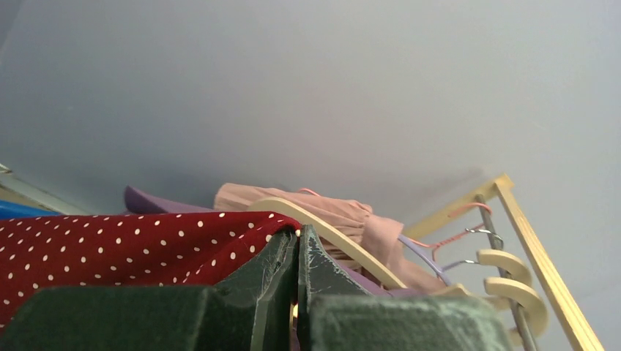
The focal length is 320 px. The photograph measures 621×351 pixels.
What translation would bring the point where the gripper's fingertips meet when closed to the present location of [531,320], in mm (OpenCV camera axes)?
(189, 94, 113)

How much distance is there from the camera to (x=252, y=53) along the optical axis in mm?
407

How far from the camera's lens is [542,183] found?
481 mm

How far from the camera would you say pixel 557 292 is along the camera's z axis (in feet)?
0.806

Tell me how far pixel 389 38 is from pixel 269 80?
0.541 ft

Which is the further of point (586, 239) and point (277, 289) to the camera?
point (586, 239)

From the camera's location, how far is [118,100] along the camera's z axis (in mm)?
463

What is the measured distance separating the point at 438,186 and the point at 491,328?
0.501m

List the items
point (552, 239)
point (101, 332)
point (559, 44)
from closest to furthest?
1. point (101, 332)
2. point (559, 44)
3. point (552, 239)

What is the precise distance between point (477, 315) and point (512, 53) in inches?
17.64

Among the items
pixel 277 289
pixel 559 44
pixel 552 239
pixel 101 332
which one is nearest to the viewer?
pixel 101 332

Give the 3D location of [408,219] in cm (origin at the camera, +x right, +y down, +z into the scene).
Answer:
(16.2, 7.1, 54.4)

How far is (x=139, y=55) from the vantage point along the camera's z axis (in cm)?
42.1

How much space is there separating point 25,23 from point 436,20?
0.524 meters

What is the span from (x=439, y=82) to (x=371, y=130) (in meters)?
0.109

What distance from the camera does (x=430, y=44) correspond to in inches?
15.09

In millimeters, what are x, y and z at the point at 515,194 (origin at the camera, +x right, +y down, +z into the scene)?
(318, 26, 496)

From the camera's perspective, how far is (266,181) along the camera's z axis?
1.722 feet

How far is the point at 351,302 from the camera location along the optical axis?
1.28 inches

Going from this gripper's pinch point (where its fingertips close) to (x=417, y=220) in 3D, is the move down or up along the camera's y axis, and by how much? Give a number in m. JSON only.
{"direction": "down", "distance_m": 0.047}

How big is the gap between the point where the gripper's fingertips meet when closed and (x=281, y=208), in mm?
201

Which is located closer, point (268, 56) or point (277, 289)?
point (277, 289)

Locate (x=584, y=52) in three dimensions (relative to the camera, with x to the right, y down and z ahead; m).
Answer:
(0.324, -0.152, 0.375)

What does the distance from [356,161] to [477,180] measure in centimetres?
19.1

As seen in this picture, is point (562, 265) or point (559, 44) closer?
point (559, 44)

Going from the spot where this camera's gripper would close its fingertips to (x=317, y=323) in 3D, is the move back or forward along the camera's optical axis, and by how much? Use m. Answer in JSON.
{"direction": "back", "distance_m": 0.117}

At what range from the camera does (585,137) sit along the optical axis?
0.435 metres
